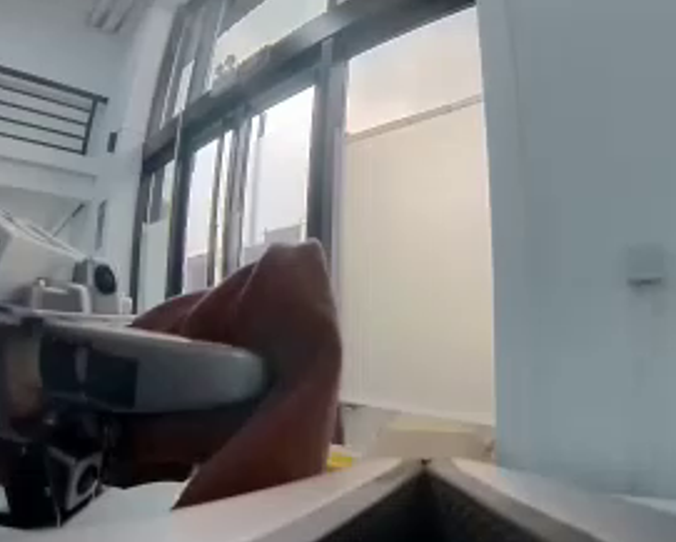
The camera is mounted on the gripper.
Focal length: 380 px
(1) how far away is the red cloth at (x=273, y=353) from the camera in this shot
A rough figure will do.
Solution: 0.17 m from the camera.
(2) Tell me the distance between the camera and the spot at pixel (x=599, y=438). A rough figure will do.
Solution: About 0.66 m.
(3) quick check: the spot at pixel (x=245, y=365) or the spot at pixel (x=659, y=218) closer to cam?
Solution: It's the spot at pixel (x=245, y=365).
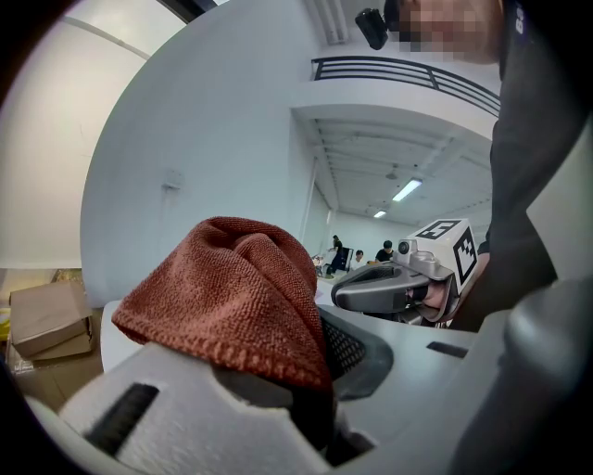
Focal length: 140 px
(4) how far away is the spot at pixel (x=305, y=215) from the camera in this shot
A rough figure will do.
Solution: 2.03 m from the camera.
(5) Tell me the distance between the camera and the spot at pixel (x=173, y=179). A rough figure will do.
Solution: About 0.47 m.
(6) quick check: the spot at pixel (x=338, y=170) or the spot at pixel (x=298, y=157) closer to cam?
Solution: It's the spot at pixel (x=298, y=157).
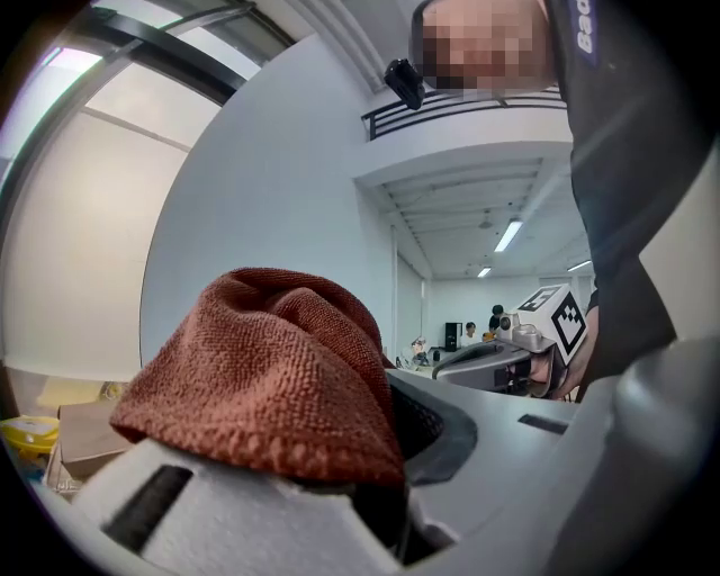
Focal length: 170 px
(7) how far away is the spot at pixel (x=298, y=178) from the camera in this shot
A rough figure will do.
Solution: 0.86 m from the camera.
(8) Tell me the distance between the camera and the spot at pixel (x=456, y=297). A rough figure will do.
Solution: About 3.56 m.
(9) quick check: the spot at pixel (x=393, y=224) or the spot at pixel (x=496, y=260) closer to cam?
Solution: It's the spot at pixel (x=393, y=224).
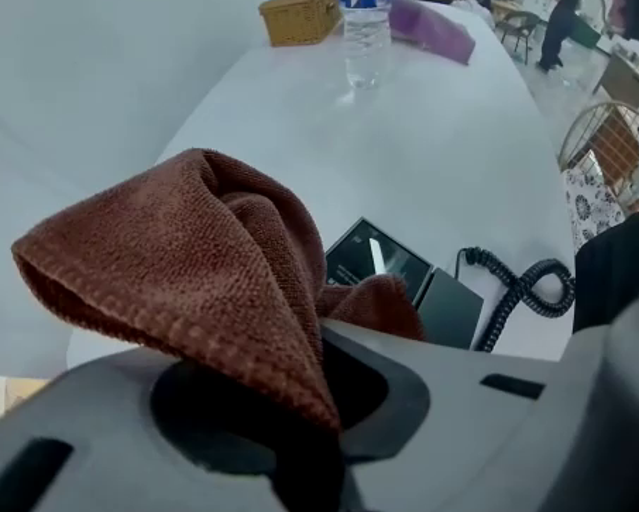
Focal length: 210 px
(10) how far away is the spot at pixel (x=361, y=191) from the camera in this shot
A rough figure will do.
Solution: 0.21 m from the camera.
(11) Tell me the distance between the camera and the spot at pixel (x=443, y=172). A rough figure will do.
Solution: About 0.21 m.
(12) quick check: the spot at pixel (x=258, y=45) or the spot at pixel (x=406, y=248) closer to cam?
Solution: It's the spot at pixel (x=406, y=248).
